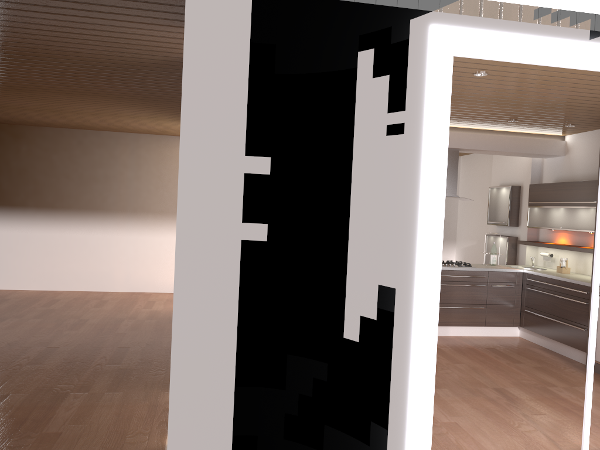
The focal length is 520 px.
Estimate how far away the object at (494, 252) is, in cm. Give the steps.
Endpoints: (493, 242), (493, 265)
Actual span ~ 31.3 cm
Span in pixels = 265 - 242 = 23 px
Depth = focal length * actual span / span in pixels = 520 * 31.3 / 23 = 707.7 cm
